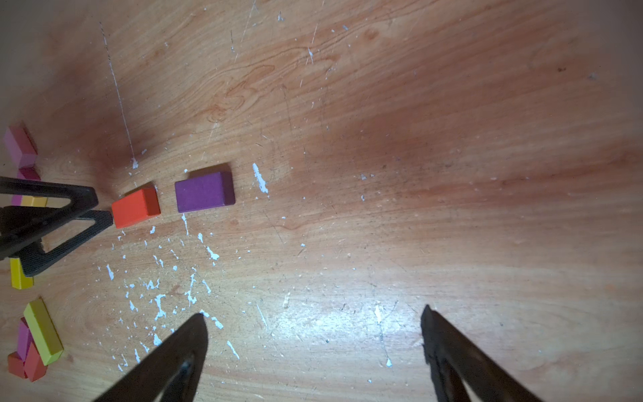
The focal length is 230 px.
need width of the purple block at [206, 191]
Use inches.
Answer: 1.1 in
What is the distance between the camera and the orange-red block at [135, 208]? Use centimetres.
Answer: 24.9 cm
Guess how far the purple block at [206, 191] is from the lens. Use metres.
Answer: 0.206 m
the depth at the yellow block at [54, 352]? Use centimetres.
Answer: 33.4 cm
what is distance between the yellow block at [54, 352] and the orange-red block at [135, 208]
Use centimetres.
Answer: 29.0 cm
